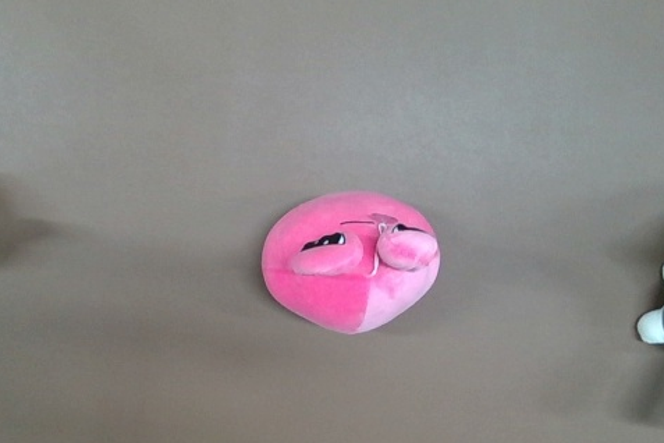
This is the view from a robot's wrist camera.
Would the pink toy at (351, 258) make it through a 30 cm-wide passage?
yes

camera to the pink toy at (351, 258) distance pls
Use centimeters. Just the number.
47.0

